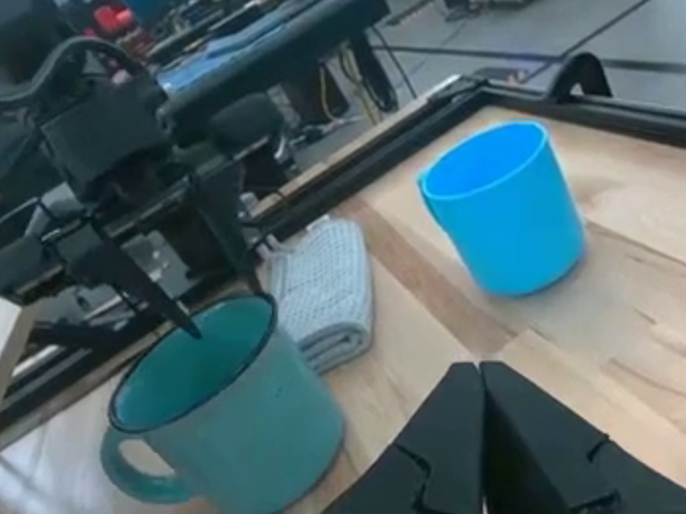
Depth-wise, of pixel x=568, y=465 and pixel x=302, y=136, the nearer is pixel x=568, y=465.
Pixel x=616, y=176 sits 18.8 in from the camera.
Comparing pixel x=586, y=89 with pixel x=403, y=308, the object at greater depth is pixel x=586, y=89.
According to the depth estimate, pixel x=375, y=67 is 61.4 in from the camera.
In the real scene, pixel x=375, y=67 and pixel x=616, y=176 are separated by 45.5 in, point to point.
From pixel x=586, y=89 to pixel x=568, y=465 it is 24.5 in.
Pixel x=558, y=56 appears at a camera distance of 128.9 in.
